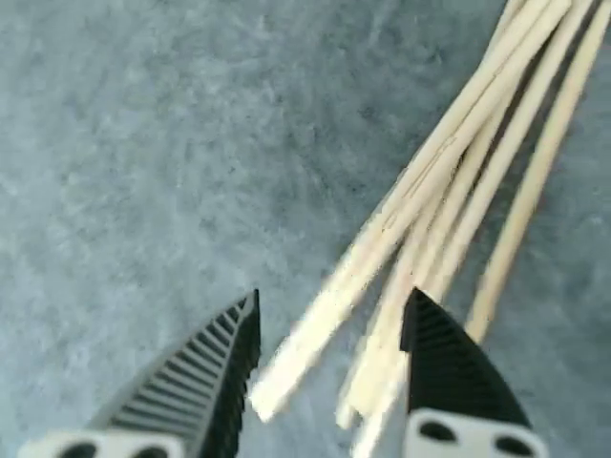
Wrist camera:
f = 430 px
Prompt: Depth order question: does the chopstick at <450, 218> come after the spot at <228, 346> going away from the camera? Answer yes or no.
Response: Yes

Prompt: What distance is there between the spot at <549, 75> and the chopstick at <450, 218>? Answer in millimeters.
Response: 56 millimeters

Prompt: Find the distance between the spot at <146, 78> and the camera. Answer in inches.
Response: 6.5 inches

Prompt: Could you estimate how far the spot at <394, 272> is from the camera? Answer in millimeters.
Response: 160 millimeters

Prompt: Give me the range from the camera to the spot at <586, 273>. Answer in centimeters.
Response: 15.0 centimeters

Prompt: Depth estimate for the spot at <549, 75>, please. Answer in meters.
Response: 0.142 meters

